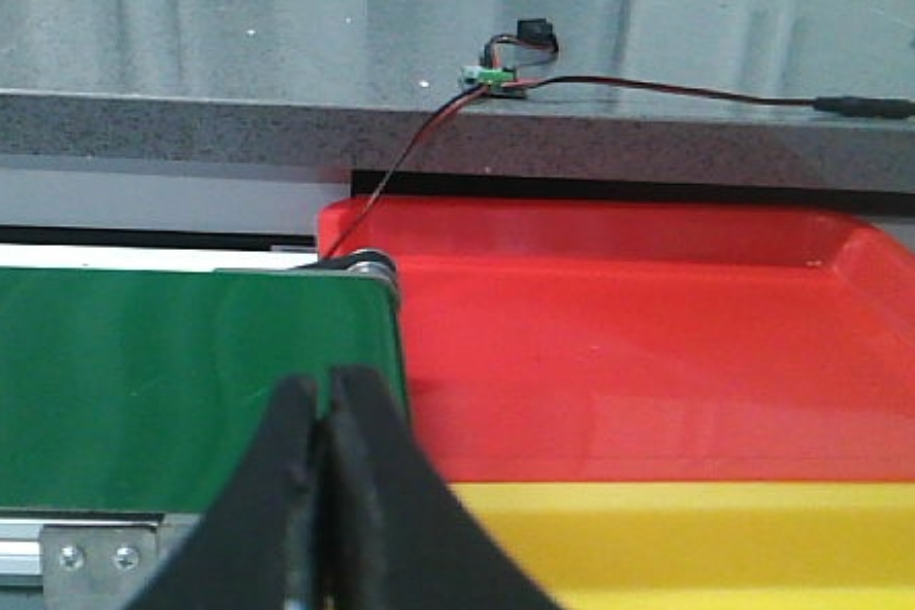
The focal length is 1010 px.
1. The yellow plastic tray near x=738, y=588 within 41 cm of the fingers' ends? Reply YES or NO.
YES
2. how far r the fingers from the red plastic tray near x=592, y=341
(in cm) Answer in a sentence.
The Euclidean distance from the gripper fingertips to the red plastic tray near x=592, y=341 is 43.1 cm.
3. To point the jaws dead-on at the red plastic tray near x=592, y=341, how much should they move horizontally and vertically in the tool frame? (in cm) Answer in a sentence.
The alignment correction needed for the red plastic tray near x=592, y=341 in the gripper frame is 13.5 cm to the right and 19.2 cm down.
